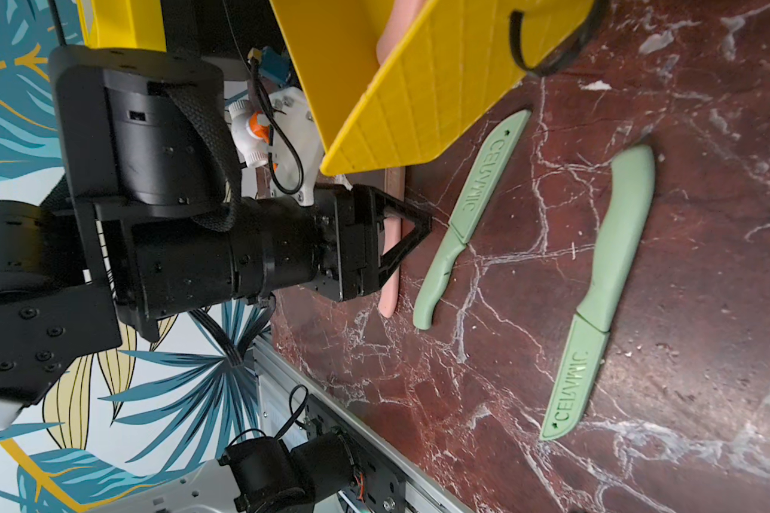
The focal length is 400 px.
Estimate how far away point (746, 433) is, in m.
0.18
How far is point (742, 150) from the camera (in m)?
0.17
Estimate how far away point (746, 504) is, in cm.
18.8
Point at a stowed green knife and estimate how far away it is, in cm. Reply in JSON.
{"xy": [498, 148], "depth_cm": 25.2}
